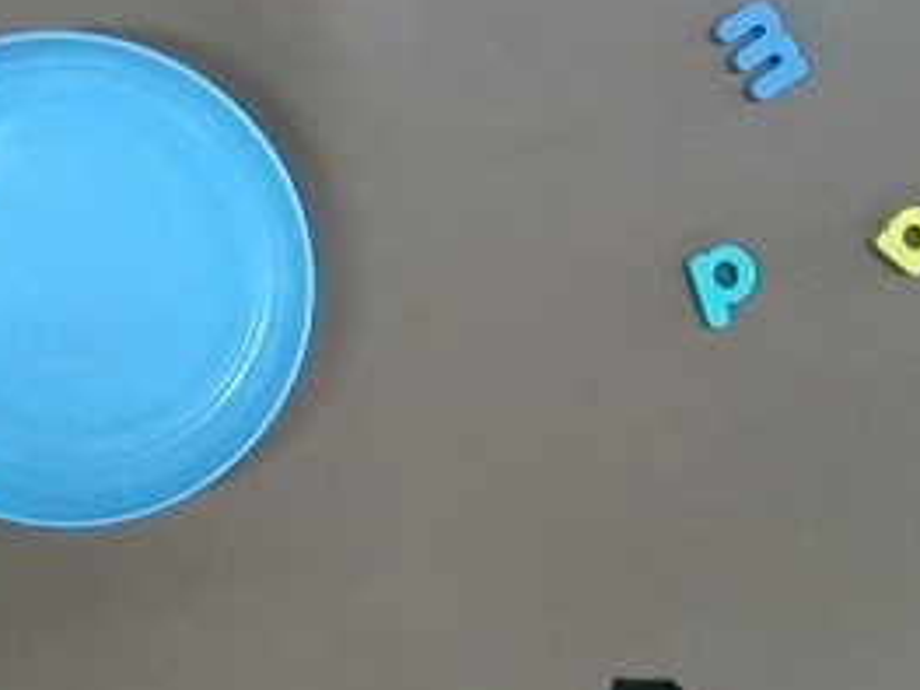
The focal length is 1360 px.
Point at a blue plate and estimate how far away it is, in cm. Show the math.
Location: (68, 281)
Opposite edges: (62, 33), (62, 527)
Size in the image = 527 - 33 = 494 px
Actual size ~ 19.8 cm
Depth = focal length * actual size / size in the image = 1360 * 19.8 / 494 = 54.5 cm
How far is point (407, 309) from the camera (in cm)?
55.7
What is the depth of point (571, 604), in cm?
57.5
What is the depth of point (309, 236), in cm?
53.0
